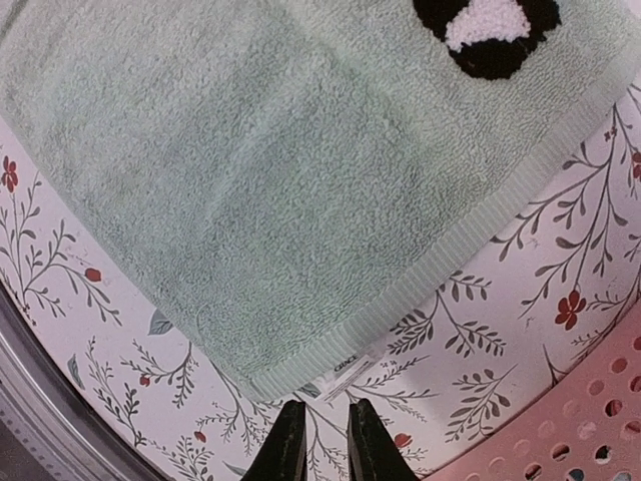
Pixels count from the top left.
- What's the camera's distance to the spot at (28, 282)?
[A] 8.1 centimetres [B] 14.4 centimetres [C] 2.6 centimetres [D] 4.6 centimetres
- B
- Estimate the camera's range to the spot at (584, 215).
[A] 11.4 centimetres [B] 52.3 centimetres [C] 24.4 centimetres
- A
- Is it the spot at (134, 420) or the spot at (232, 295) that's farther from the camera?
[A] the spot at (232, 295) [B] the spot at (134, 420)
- B
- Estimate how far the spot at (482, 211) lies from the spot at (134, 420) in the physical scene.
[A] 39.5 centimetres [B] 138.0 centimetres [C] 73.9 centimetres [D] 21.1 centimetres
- D
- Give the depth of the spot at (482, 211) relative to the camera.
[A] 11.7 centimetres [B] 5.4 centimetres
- A
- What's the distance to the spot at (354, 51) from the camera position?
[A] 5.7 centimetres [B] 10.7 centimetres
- B
